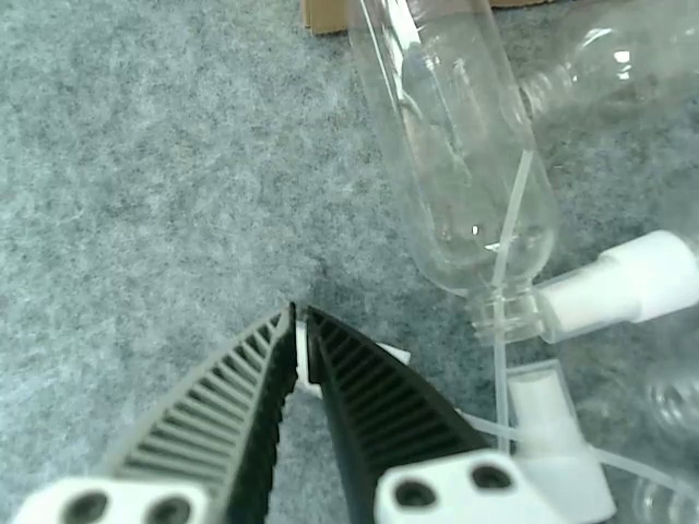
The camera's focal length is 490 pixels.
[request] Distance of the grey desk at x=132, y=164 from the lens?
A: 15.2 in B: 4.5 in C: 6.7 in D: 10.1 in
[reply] C
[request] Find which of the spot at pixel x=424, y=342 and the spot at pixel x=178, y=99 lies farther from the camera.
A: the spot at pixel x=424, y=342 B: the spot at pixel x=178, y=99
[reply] B
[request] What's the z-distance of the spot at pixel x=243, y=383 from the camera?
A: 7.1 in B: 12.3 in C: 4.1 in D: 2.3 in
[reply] C
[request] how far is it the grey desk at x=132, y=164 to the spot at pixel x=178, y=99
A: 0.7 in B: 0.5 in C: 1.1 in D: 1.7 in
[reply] C
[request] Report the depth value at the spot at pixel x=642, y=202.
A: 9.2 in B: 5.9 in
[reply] B
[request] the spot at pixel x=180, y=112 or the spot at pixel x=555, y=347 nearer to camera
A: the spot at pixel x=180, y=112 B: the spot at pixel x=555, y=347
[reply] B
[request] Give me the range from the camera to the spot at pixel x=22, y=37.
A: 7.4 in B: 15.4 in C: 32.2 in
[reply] A
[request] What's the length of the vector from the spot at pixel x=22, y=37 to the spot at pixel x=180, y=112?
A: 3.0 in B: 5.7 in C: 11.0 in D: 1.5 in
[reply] A
